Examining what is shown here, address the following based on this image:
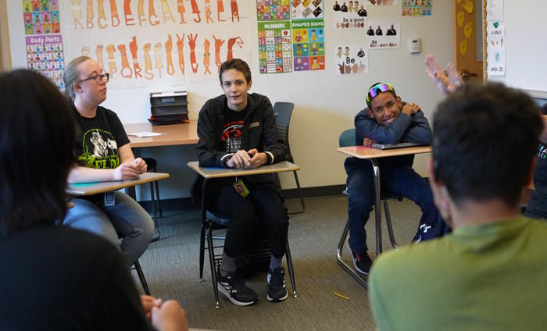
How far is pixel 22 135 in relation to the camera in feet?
3.35

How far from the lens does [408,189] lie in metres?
3.34

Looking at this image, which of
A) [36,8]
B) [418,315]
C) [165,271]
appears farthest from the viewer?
[36,8]

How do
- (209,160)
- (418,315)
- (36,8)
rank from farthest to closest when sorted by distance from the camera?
(36,8) → (209,160) → (418,315)

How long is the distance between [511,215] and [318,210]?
4213 millimetres

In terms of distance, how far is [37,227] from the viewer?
3.44ft

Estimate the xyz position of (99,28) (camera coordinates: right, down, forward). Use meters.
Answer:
(-1.47, -1.16, 5.12)

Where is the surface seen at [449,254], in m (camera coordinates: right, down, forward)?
(0.27, 0.14, 0.92)

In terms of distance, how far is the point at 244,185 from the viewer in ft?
10.7

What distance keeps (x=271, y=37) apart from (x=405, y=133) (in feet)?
7.64

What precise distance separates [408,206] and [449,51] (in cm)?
165

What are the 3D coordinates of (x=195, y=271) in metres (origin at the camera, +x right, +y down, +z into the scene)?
(-0.48, 0.65, 3.74)

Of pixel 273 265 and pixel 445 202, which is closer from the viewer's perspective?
pixel 445 202

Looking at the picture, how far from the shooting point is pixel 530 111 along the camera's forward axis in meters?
0.95

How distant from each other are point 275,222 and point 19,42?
3190mm

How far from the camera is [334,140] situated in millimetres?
5672

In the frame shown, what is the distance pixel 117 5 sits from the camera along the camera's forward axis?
5125 millimetres

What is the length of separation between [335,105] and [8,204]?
15.4ft

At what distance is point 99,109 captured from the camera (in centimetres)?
310

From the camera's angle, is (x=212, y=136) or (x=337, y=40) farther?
(x=337, y=40)

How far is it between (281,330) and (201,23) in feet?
10.5

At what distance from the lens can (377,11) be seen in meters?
5.54

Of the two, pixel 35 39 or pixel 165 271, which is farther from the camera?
pixel 35 39
